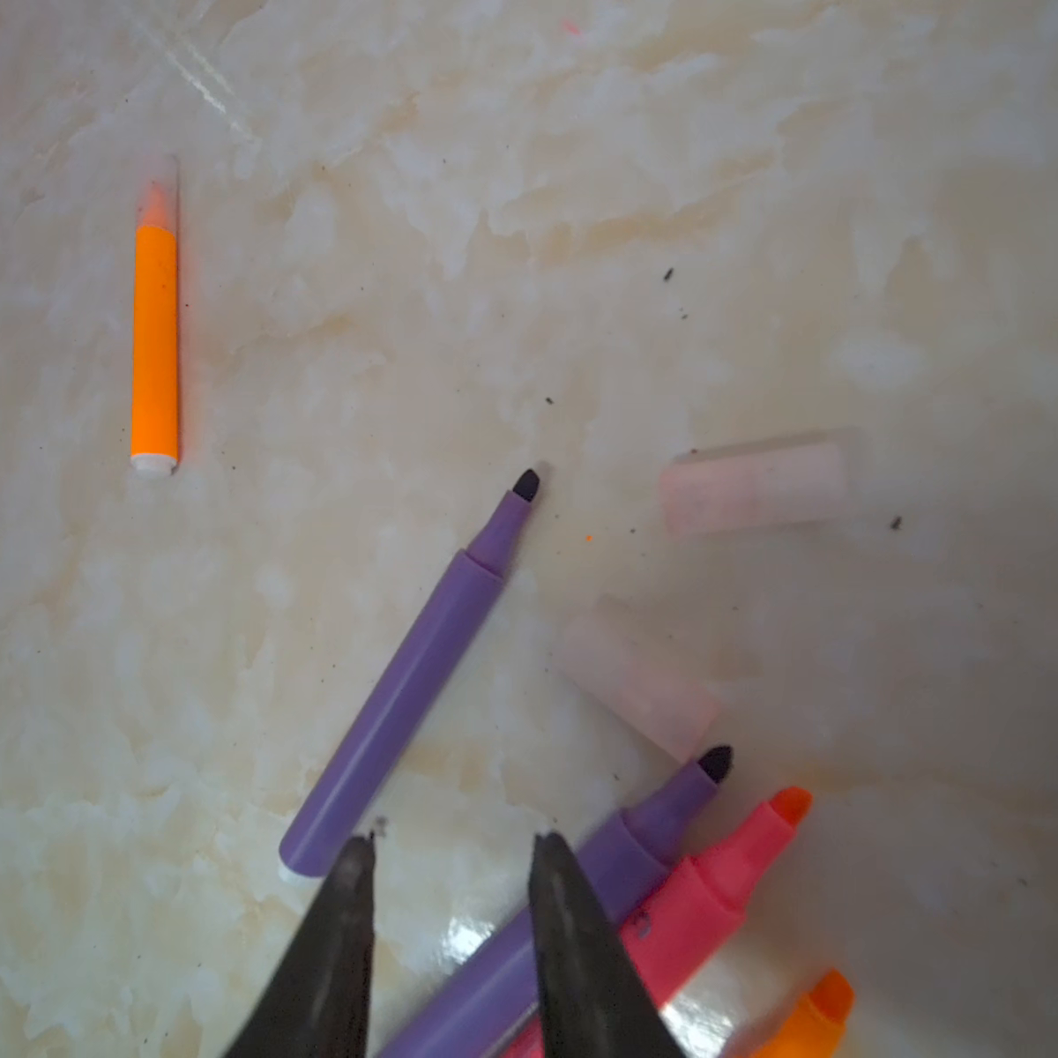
Input: Which is it for the pen cap at x=626, y=670 to reach the orange pen at x=156, y=453: farther from the camera, or closer to it?
[a] farther
[b] closer
Output: a
Input: In the wrist camera image, which vertical direction is the orange pen at x=156, y=453 from the pen cap at x=626, y=670? Pick down or up.
[a] down
[b] up
Output: b
Input: From the camera's view, to reach the purple pen at x=462, y=600, which way must the orange pen at x=156, y=453 travel horizontally?
[a] left
[b] right
Output: b
Input: Keeping the pen cap at x=626, y=670 where it is, which way must the purple pen at x=462, y=600 be moved to reach it, right or left?
[a] right
[b] left
Output: a
Input: Is the pen cap at x=626, y=670 too wide to grasp if the fingers open to 40 millimetres?
[a] No
[b] Yes
Output: a
